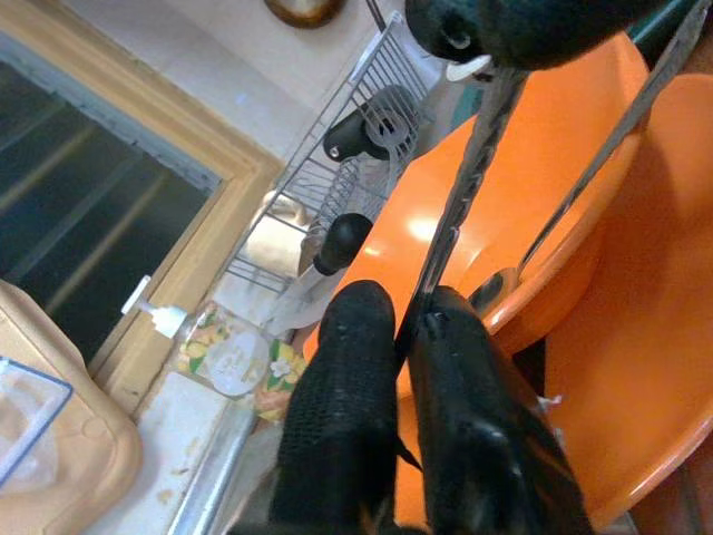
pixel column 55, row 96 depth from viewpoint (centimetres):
66.5
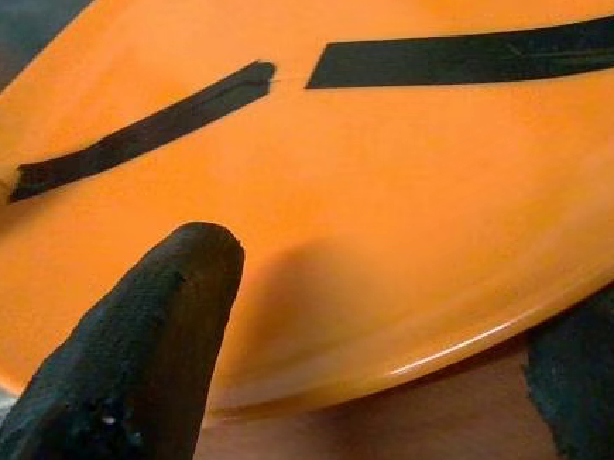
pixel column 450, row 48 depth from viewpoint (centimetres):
12.8
